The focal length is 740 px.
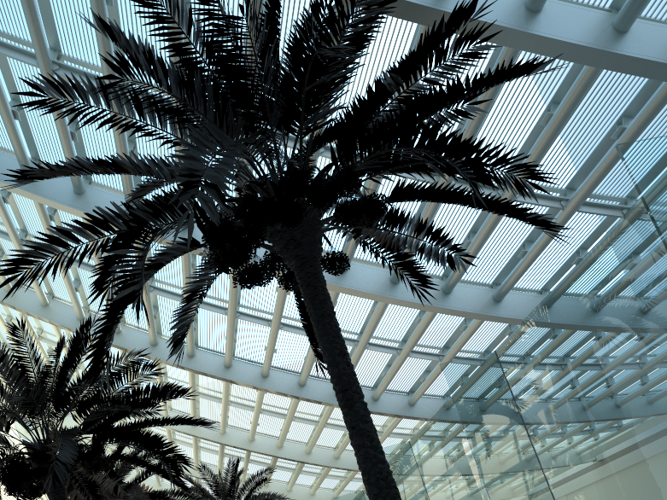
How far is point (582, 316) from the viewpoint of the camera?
16.2 feet

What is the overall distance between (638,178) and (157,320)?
15.7 meters

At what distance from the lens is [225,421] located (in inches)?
888

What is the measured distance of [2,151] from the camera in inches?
537

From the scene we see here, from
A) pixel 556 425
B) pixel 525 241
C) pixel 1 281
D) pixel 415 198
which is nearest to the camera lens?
pixel 556 425

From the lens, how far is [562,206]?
436 inches

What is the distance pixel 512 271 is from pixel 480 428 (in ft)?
23.9

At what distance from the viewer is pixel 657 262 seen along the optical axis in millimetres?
4186

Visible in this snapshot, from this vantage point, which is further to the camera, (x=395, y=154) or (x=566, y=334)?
(x=395, y=154)

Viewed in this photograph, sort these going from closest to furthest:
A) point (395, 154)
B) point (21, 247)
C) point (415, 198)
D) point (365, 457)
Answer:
point (365, 457)
point (395, 154)
point (415, 198)
point (21, 247)

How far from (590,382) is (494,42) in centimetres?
445

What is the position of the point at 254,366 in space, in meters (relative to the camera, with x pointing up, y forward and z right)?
(-2.93, 18.59, -1.99)

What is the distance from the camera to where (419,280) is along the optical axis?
8.83 m

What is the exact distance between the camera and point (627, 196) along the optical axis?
11.3 m

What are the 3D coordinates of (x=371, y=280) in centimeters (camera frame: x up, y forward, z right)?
(-55, 1335, 68)

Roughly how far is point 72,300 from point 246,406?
616cm

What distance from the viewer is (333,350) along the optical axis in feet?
21.4

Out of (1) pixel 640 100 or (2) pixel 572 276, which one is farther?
(1) pixel 640 100

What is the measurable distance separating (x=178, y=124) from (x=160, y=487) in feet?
101

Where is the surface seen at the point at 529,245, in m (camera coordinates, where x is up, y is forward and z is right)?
(0.06, 12.44, 3.21)

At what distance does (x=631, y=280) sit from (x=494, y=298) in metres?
9.21

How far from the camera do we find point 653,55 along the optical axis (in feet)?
26.8

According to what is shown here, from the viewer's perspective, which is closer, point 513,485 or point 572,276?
point 572,276
